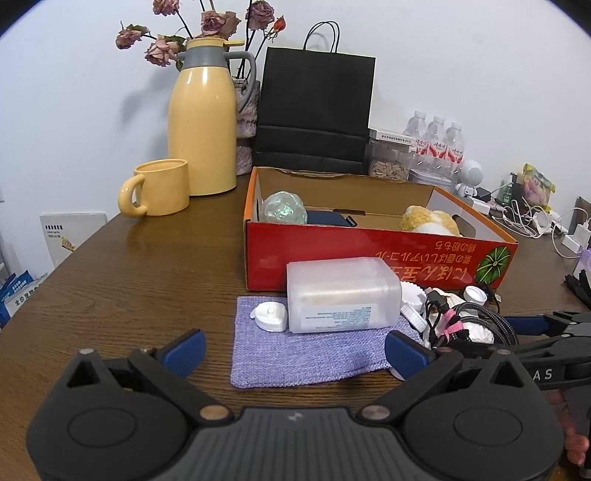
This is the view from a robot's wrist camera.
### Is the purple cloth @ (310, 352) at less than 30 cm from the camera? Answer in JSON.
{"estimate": true}

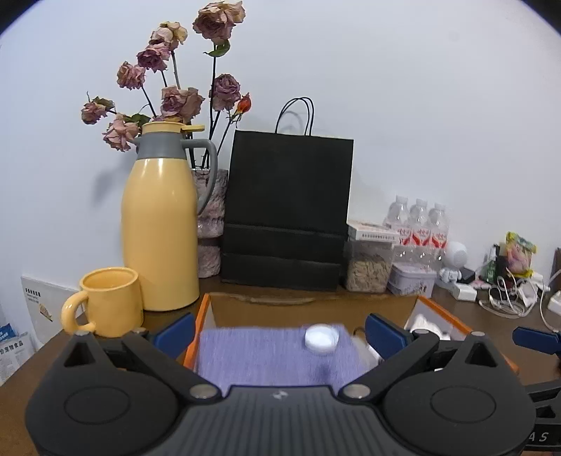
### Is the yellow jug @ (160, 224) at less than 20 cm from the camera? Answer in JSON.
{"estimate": false}

